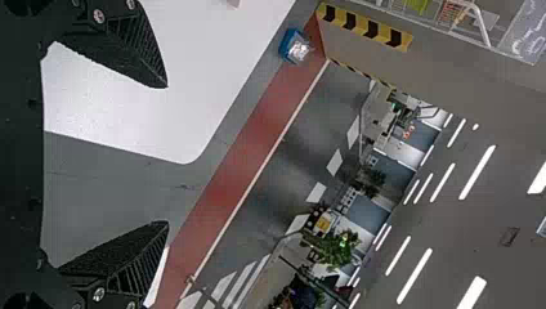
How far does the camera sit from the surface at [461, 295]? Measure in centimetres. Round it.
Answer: It's 352 centimetres away.
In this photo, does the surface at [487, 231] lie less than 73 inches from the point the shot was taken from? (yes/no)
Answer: no
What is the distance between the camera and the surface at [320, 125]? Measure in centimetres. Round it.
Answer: Somewhere near 422 centimetres.
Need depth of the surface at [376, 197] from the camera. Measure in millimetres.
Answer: 13382 millimetres or so.
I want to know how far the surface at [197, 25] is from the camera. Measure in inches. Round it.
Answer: Approximately 14 inches.
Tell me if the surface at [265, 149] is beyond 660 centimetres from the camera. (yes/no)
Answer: no
